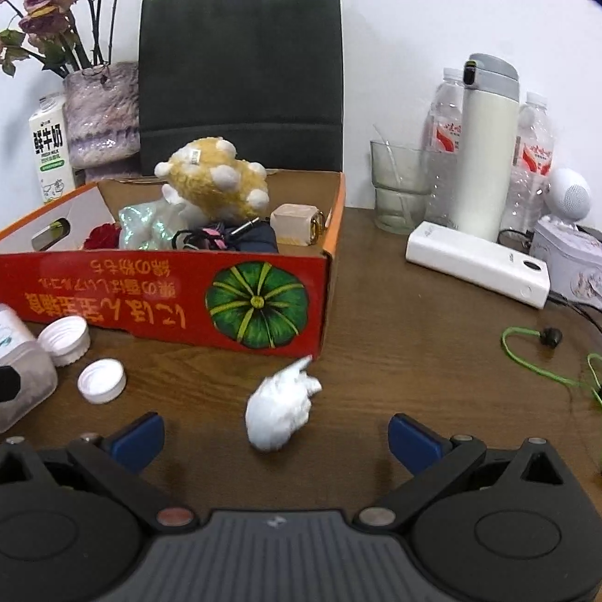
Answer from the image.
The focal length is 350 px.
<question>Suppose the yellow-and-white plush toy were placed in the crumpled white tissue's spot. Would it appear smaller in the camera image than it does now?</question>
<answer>no</answer>
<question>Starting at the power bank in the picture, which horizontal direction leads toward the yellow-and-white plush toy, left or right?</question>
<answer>left</answer>
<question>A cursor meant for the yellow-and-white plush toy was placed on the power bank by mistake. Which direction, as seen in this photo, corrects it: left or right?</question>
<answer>left</answer>
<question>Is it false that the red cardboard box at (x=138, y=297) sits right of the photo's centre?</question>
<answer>yes</answer>
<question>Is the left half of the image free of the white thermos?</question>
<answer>yes</answer>
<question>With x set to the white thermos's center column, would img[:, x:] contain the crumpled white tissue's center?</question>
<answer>no</answer>
